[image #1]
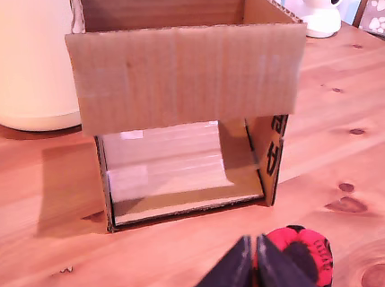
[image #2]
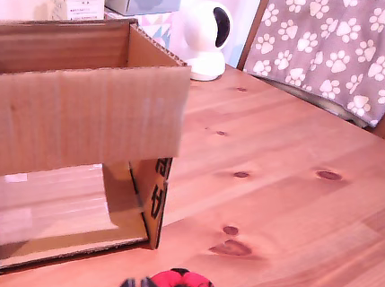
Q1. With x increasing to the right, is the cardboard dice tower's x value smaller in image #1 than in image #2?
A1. no

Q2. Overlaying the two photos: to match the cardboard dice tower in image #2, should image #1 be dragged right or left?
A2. left

